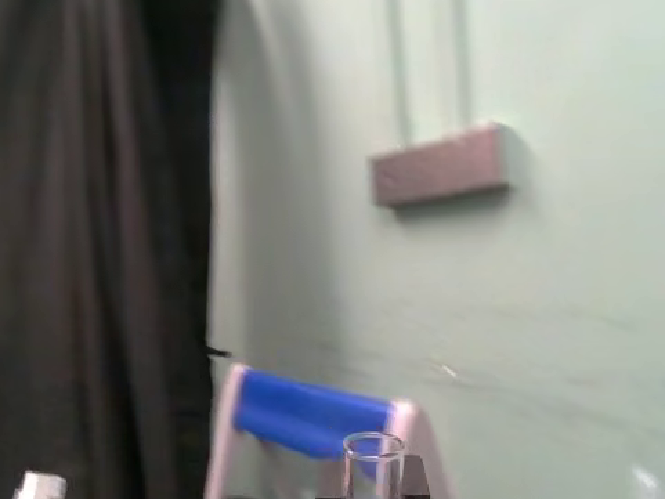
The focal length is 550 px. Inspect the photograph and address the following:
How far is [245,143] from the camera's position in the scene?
53.68 inches

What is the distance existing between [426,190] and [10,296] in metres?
0.887

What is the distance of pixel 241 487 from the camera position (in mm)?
1385

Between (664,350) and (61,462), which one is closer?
(664,350)

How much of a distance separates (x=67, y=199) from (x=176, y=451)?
56.9cm

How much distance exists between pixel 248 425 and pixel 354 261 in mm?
498

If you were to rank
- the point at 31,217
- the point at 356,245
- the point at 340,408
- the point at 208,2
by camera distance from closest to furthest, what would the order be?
the point at 340,408 < the point at 356,245 < the point at 31,217 < the point at 208,2

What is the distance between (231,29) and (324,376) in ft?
2.895

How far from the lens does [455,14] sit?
34.14 inches

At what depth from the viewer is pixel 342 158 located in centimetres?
108.7

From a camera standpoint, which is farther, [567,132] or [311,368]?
[311,368]

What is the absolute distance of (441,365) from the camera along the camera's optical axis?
3.002 feet

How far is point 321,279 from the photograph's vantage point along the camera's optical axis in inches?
45.56

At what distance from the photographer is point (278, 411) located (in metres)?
0.596

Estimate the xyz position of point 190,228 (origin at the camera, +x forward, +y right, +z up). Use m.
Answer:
(1.260, -0.327, 0.046)

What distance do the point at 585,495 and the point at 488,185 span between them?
453 mm

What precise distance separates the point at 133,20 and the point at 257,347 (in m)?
0.779

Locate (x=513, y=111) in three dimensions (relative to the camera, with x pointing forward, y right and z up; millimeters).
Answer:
(795, 262, 199)

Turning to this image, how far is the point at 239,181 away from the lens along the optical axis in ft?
4.585

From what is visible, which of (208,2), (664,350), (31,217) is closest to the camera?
(664,350)

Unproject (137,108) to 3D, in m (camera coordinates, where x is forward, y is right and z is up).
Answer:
(1.034, -0.364, 0.262)

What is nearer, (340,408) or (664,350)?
(340,408)

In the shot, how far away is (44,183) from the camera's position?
117.3cm
